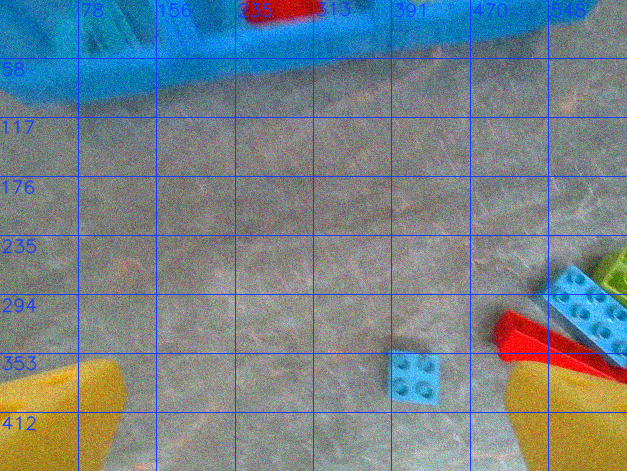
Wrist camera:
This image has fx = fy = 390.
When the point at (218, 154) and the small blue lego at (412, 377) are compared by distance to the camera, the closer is the small blue lego at (412, 377).
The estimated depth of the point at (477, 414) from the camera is 26.3 centimetres.
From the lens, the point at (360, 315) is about 28.5 centimetres away.
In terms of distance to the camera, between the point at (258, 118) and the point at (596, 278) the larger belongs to the point at (258, 118).
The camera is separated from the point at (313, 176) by 31.4 centimetres.
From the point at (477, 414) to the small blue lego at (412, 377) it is 5.6 centimetres.
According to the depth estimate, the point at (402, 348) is 27.7 centimetres from the camera.
